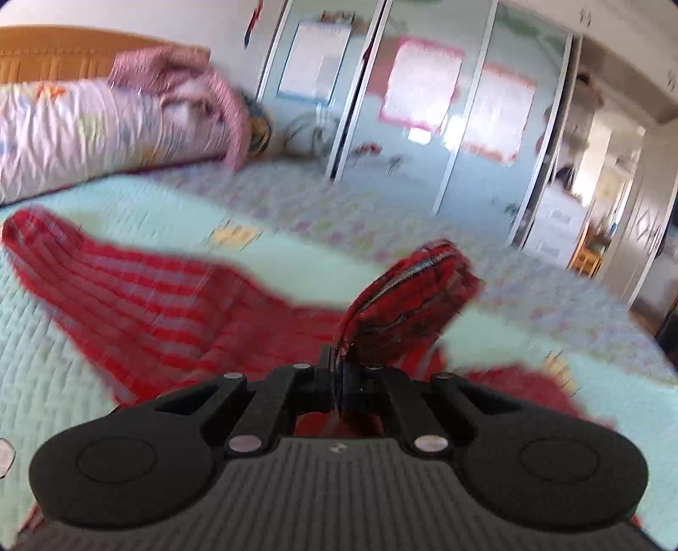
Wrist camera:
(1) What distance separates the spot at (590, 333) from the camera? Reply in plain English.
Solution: It's roughly 0.55 meters from the lens.
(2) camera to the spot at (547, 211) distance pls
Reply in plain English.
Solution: Somewhere near 1.63 meters.
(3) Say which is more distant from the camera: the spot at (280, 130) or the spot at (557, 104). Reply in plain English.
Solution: It would be the spot at (280, 130).
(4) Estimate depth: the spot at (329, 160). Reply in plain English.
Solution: It's about 1.95 meters away.
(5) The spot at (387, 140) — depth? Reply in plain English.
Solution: 1.80 meters.
